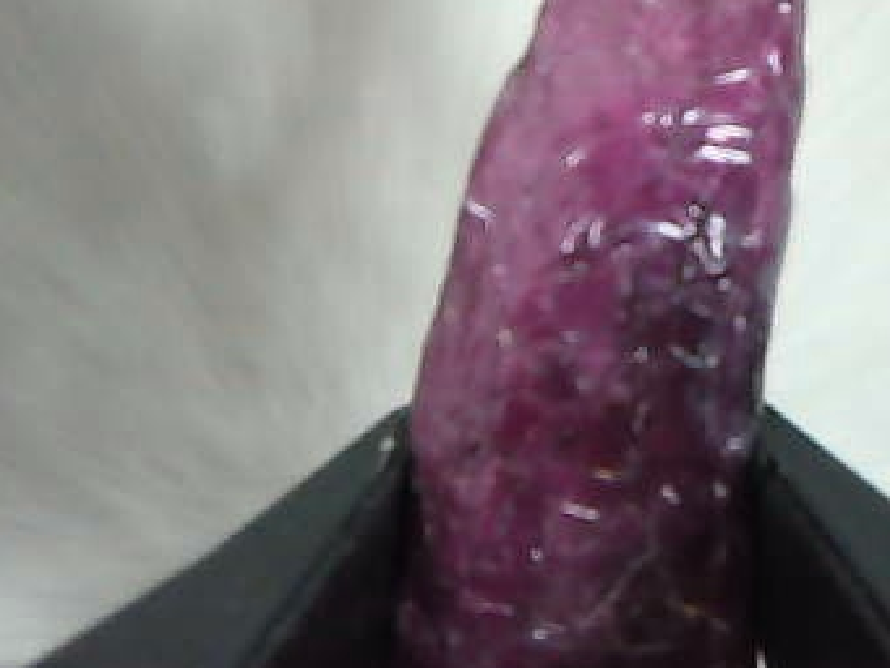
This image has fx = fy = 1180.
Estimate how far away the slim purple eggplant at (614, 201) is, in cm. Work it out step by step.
Actual span ≈ 2.8 cm
Endpoints: (467, 187), (787, 218)
Apparent span = √((787 - 467)² + (218 - 187)²) = 321 px
Depth = focal length · actual span / apparent span = 1180 · 2.8 / 321 = 10.3 cm
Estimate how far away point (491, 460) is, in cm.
9.7
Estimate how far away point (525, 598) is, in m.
0.093
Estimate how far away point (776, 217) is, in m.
0.103
